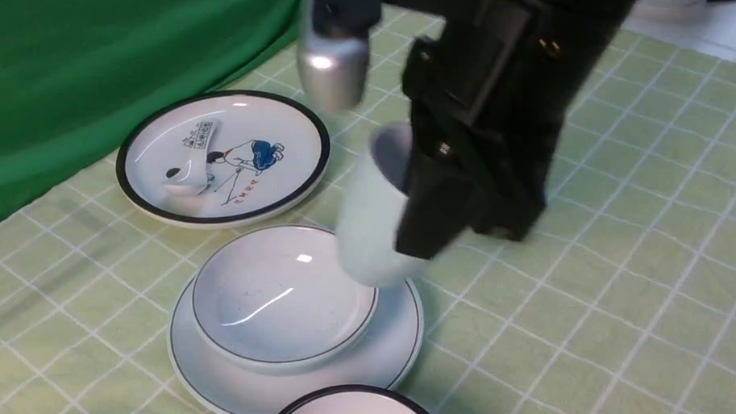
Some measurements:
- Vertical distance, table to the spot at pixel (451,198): 209 mm.
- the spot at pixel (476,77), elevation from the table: 265 mm.
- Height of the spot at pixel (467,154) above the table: 237 mm.
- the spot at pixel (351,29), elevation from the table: 292 mm.
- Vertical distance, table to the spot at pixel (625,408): 0 mm.
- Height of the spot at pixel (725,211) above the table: 0 mm.
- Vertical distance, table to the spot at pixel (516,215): 219 mm.
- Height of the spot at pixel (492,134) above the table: 245 mm.
